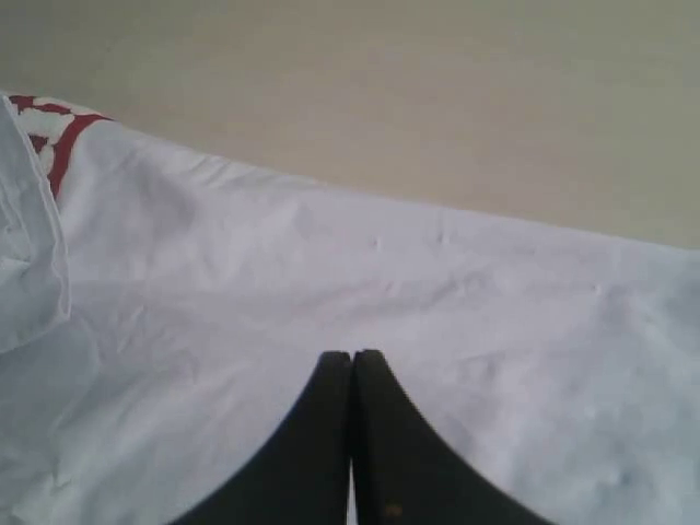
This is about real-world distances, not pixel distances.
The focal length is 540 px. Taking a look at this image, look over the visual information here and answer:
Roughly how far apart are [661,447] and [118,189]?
313 millimetres

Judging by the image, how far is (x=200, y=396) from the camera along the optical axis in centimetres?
25.1

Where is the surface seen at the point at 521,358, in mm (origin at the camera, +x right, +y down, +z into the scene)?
(83, 56, 259)

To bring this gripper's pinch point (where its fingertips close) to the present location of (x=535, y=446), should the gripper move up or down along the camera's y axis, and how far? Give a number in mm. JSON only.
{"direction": "down", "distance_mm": 56}

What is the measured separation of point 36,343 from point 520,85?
33.3 cm

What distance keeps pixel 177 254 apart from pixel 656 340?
24.7 cm

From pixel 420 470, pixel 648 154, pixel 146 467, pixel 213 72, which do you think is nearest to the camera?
pixel 420 470

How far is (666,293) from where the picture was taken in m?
0.267

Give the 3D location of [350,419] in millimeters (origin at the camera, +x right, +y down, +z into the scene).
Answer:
(0, 32, 97)

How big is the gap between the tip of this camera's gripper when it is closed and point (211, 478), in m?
0.146

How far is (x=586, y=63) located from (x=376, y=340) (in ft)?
0.820

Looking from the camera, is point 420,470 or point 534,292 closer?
point 420,470

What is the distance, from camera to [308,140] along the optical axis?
1.193 feet

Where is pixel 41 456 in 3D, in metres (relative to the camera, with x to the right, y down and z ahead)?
(-0.137, 0.096, 0.243)

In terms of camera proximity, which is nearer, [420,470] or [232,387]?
[420,470]

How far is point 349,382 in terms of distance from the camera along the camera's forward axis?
100mm

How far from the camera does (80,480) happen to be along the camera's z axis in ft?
0.772

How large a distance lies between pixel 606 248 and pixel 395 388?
0.230 m

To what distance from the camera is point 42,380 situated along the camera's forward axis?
26.6 centimetres

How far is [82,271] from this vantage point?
0.989 feet

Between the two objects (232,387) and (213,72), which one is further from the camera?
(213,72)

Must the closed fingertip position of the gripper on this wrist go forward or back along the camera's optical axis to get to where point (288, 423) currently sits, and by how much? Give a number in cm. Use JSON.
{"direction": "back", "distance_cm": 3.4}

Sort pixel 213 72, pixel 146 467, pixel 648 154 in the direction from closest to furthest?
pixel 146 467 → pixel 648 154 → pixel 213 72

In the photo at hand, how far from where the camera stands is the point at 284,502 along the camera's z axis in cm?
6.4

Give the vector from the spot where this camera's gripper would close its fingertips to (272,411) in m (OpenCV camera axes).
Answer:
(-0.036, 0.045, 0.129)

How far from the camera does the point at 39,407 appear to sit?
10.13 inches

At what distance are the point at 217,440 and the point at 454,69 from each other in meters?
0.294
